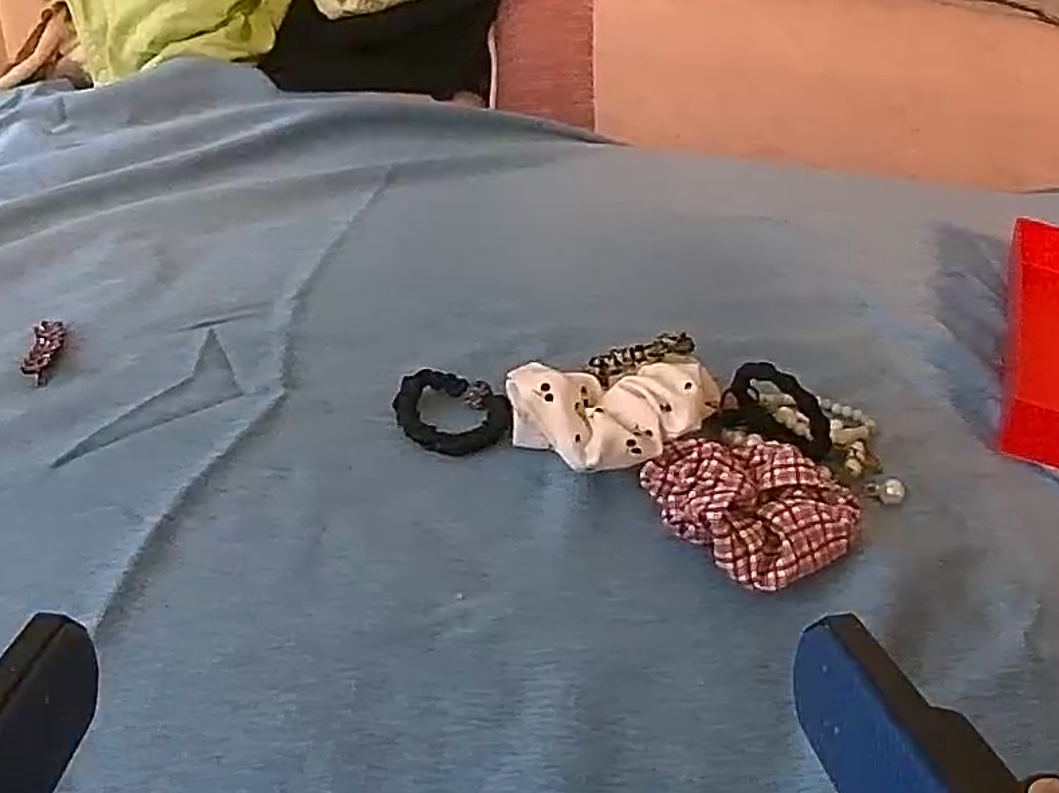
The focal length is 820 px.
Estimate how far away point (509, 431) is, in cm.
37.7
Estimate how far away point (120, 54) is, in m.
0.769
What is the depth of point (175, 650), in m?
0.266
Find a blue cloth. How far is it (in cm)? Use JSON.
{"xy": [435, 735], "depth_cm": 24.1}
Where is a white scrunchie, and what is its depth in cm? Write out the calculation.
Pixel: (599, 426)
Opposite edges: (514, 418), (711, 412)
Apparent size = sqrt((711 - 514)**2 + (418 - 412)**2) = 197 px
Actual size ~ 8.3 cm
Depth = focal length * actual size / apparent size = 820 * 8.3 / 197 = 34.5 cm
